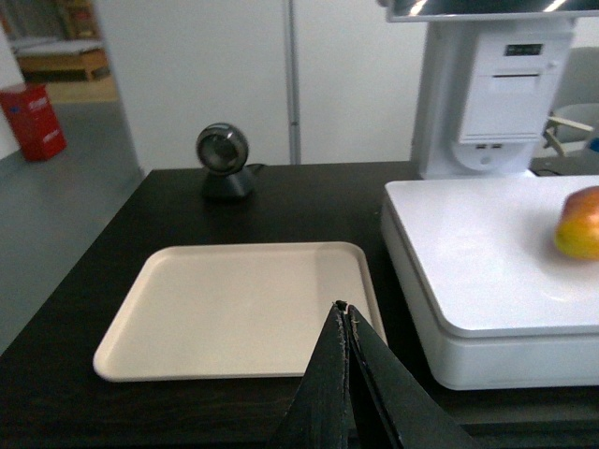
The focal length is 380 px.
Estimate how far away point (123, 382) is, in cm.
37.7
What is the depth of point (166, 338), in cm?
42.1
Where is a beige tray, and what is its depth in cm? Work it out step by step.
Location: (229, 311)
Edge pixels: (117, 315), (376, 306)
Apparent size = √((376 - 117)² + (315 - 306)²) = 259 px
Physical size ≈ 30.6 cm
Distance from the camera = focal length × physical size / apparent size = 380 × 30.6 / 259 = 44.9 cm
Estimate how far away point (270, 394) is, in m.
0.362
